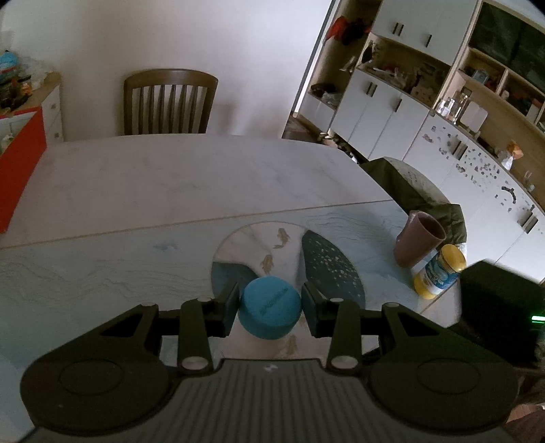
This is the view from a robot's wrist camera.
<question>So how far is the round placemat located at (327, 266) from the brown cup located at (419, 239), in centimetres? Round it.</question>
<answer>Roughly 19 cm</answer>
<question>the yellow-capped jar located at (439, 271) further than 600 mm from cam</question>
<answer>No</answer>
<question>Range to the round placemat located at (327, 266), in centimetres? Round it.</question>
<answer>Roughly 41 cm</answer>
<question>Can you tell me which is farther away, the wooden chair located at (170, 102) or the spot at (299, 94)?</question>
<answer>The spot at (299, 94)</answer>
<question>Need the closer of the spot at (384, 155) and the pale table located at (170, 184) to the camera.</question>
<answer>The pale table located at (170, 184)</answer>
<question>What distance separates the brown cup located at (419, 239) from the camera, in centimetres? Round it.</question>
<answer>Roughly 42 cm</answer>
